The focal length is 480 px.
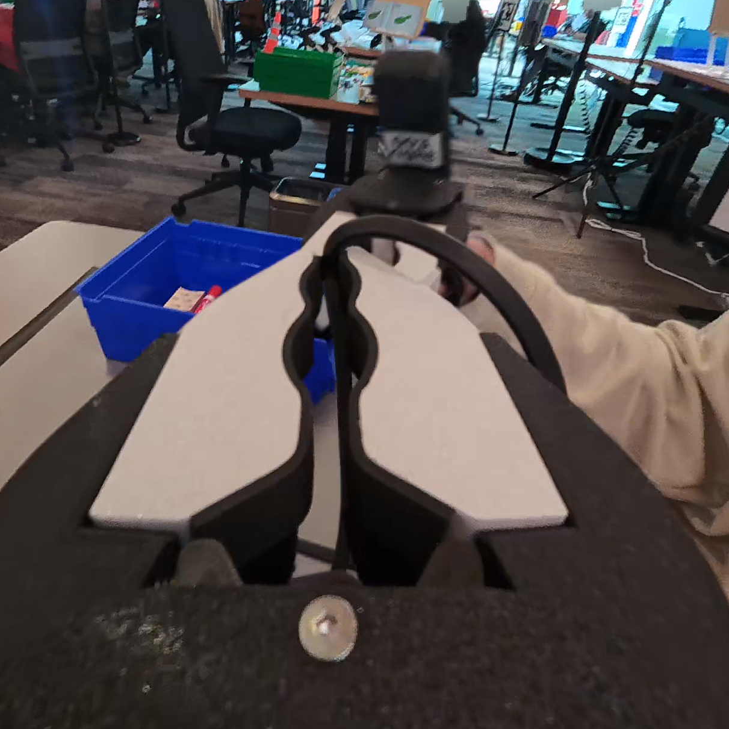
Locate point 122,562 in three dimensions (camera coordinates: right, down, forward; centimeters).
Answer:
(-2.9, 2.3, 6.1)

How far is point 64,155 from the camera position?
2537 millimetres

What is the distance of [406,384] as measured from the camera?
8.5cm

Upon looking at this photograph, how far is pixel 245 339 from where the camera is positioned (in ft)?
0.302

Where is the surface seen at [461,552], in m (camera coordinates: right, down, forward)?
(0.011, 0.022, 0.064)

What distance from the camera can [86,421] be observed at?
0.076 m

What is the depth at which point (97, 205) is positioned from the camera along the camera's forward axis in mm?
2306

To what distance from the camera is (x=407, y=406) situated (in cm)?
8.2

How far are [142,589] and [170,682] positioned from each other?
1.3 centimetres

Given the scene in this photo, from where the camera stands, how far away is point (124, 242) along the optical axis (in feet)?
2.548

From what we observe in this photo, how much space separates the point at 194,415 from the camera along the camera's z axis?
78 millimetres
